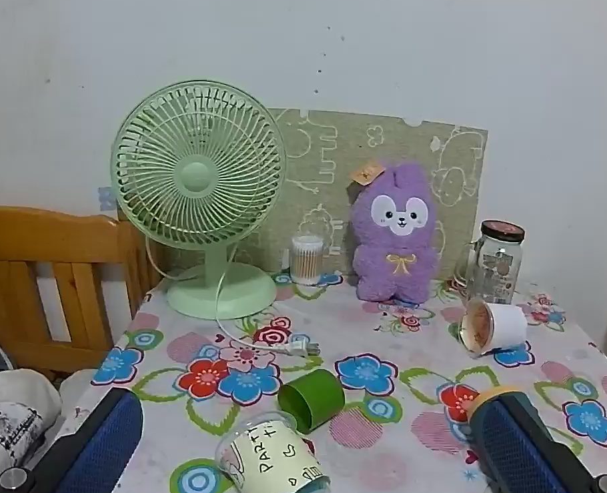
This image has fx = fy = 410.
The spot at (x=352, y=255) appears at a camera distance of 725 millimeters.
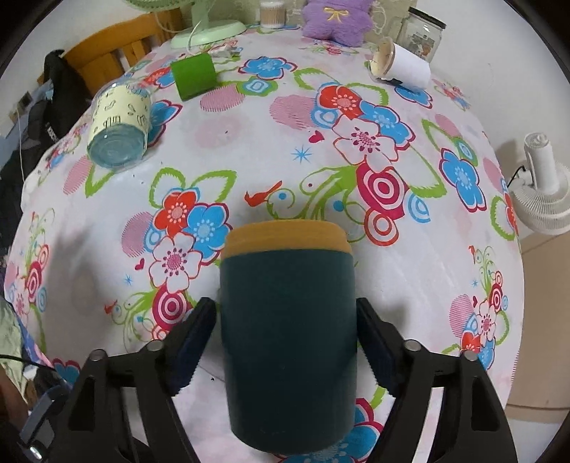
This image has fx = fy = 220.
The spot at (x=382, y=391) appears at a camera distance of 113 millimeters.
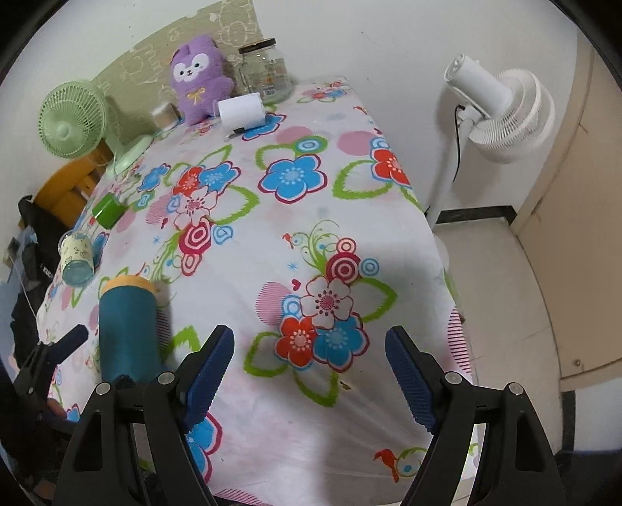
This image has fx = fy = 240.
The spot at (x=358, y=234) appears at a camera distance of 208 millimeters.
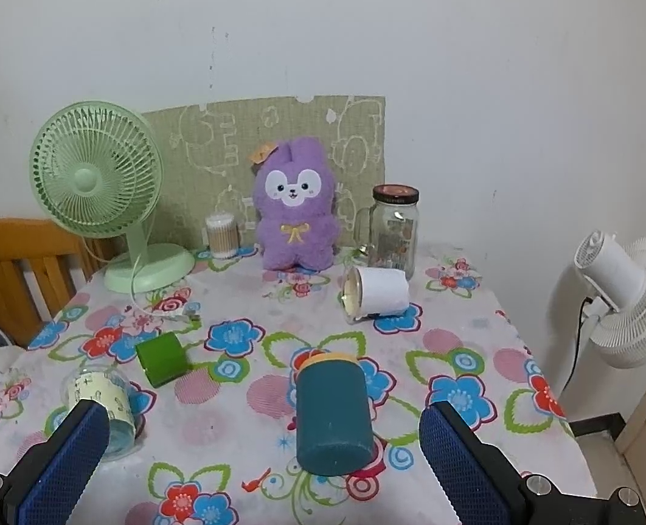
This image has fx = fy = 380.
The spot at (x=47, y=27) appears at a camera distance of 490 millimeters.
